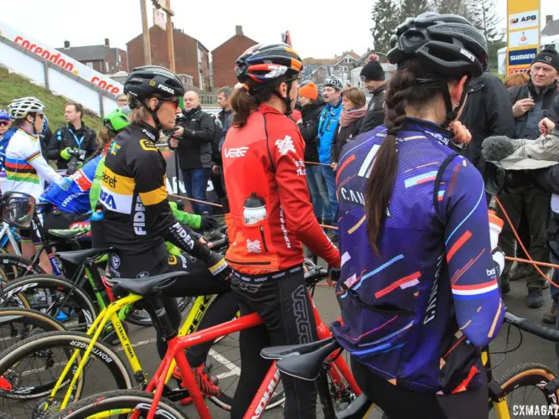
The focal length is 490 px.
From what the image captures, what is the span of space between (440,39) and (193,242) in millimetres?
2095

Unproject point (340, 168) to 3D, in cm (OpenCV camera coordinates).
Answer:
(22, -15, 179)

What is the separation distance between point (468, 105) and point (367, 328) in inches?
157

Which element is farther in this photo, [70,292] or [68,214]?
[68,214]

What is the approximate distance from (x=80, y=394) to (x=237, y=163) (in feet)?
6.24

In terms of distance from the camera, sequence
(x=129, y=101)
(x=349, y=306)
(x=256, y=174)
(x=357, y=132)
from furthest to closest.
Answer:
(x=357, y=132) → (x=129, y=101) → (x=256, y=174) → (x=349, y=306)

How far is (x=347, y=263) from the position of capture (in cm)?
173

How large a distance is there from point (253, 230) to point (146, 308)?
2.67ft

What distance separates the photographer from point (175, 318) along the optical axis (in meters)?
3.47

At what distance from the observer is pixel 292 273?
2.56 m

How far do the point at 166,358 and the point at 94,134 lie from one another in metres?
7.64

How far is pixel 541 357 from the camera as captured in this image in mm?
4054

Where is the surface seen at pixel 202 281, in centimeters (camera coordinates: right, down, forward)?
(-51, 48, 326)

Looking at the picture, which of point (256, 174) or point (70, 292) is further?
point (70, 292)

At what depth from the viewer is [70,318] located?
15.1ft

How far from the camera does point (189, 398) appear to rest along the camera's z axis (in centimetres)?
333

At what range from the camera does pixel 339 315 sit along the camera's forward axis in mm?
5198

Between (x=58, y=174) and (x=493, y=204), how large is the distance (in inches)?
223

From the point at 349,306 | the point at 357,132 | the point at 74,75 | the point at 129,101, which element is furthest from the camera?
the point at 74,75

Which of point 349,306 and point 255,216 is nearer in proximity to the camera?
point 349,306

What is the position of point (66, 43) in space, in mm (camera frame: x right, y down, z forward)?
(-33304, -25907, 76998)

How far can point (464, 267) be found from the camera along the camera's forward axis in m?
1.43

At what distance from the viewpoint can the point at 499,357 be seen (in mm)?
3941
